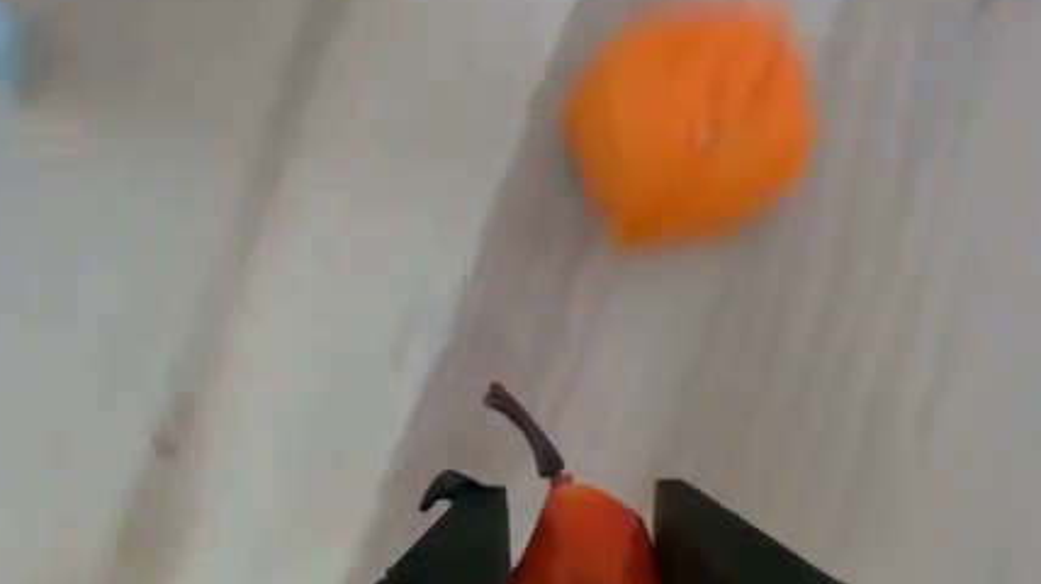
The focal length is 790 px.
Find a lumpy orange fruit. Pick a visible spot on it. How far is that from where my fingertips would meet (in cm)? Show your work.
Where the fingertips would meet: at (585, 507), depth ~ 11.0 cm
Lumpy orange fruit: at (691, 105), depth ~ 12.8 cm
Ahead = object depth - fingertip depth = 12.8 - 11.0 = 1.8 cm
Right of the fingertips ~ 1.9 cm
Down from the fingertips ~ -6.2 cm
Total distance = sqrt(ahead**2 + right**2 + down**2) = sqrt(1.8**2 + 1.9**2 + (-6.2)**2) = 6.7 cm
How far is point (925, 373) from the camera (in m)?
0.16
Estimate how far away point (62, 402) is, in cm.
16.4
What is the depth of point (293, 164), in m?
0.16
